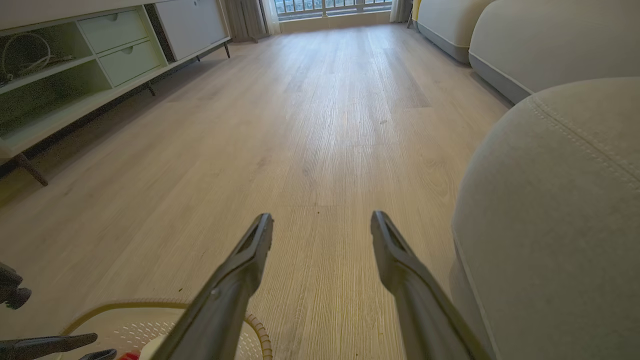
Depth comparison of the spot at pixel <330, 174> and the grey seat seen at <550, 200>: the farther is the spot at pixel <330, 174>.
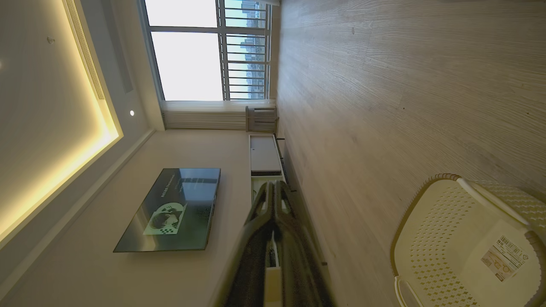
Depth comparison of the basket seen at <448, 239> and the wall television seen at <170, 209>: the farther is the wall television.
